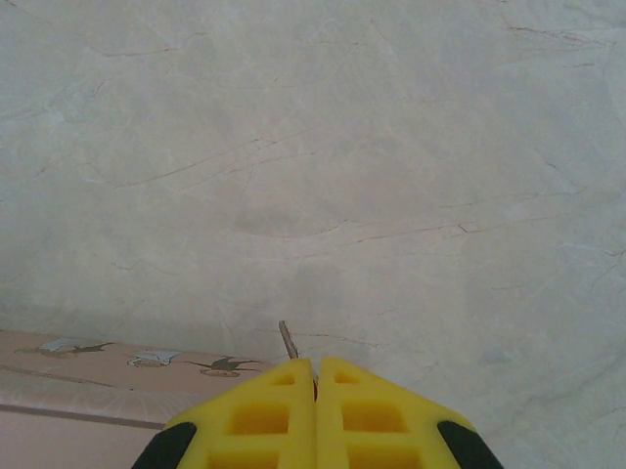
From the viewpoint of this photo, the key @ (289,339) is 173 millimeters away.
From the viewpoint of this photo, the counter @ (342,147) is 186 millimeters away.
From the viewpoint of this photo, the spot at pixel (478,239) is 181 millimeters away.
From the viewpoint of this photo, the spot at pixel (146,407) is 99 millimeters away.
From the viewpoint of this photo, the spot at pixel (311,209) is 182 millimeters away.
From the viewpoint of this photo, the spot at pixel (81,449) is 94 millimeters away.
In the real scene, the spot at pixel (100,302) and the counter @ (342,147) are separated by 135 millimeters, point to point.
